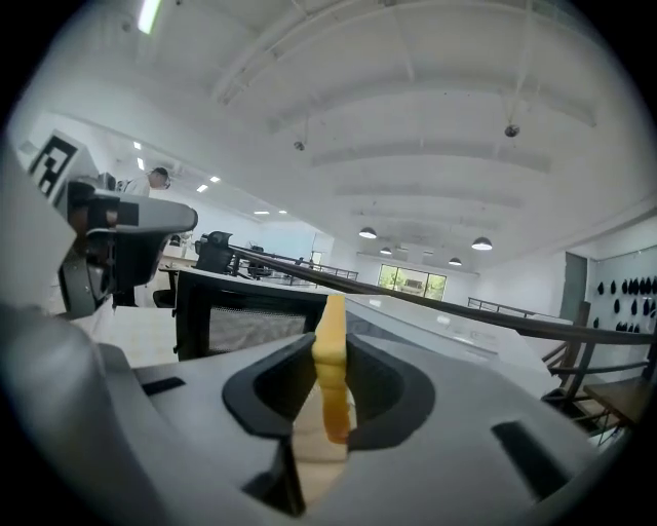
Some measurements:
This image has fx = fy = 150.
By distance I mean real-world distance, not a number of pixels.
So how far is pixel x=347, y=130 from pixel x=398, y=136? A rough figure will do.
Roughly 1.0 meters.
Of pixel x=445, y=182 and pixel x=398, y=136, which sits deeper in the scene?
Pixel x=445, y=182 is farther.
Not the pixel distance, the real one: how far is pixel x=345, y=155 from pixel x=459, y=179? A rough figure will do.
About 2.9 meters.
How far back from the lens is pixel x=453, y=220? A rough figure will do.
4.4 meters, roughly.
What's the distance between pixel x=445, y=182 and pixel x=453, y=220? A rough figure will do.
Approximately 1.9 meters.
